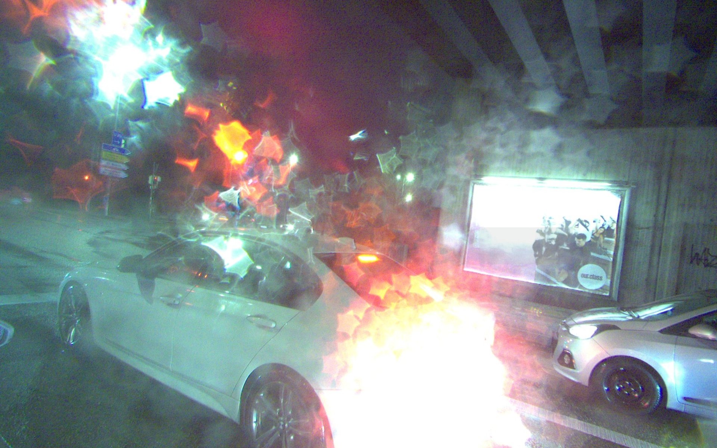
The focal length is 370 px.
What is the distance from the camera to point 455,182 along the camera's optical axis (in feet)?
36.7

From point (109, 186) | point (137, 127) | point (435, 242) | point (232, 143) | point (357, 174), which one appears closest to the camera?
point (435, 242)

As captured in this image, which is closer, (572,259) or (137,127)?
(572,259)

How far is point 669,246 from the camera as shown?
28.5ft

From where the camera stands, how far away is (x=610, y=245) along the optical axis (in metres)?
9.11

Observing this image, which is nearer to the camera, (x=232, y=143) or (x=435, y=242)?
(x=435, y=242)

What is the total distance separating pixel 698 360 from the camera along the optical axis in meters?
3.66

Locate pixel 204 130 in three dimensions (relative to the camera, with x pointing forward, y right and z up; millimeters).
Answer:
(67273, -28371, 18273)

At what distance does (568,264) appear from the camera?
376 inches

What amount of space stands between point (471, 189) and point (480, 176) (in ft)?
2.18

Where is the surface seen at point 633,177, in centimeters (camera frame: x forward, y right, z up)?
(905, 670, 132)

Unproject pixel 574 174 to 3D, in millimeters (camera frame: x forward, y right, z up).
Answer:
(9632, 5602, 1484)

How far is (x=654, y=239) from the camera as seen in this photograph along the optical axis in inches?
348

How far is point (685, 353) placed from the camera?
3707mm

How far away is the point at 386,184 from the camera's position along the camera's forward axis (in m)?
35.5

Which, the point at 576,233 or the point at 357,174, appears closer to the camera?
the point at 576,233

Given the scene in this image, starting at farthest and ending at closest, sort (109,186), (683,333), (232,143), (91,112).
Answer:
(232,143) → (109,186) → (91,112) → (683,333)

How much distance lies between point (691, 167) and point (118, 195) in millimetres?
53737

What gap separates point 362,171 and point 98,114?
1794 centimetres

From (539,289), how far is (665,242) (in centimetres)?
296

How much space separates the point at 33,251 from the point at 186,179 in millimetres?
34776

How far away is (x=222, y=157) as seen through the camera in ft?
194

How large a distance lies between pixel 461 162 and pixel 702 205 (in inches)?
224
